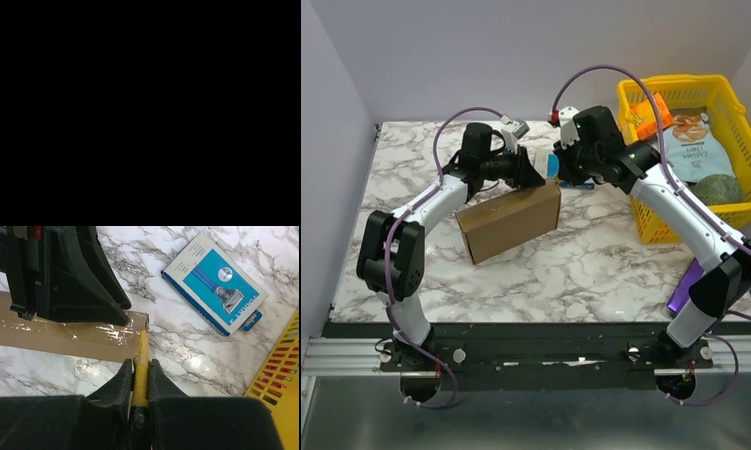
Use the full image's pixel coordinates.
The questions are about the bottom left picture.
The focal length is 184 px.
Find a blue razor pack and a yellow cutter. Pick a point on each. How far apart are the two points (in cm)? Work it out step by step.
Blue razor pack: pixel (215, 282), depth ≈ 36.9 cm
Yellow cutter: pixel (142, 343), depth ≈ 16.3 cm
Offset across the image ≈ 18.1 cm
Depth offset = 36.9 - 16.3 = 20.6 cm
Distance = √(offset across the image² + depth offset²) = √(18.1² + 20.6²) = 27.4 cm
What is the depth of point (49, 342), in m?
0.200
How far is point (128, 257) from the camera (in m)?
0.390
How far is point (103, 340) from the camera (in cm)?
20.6
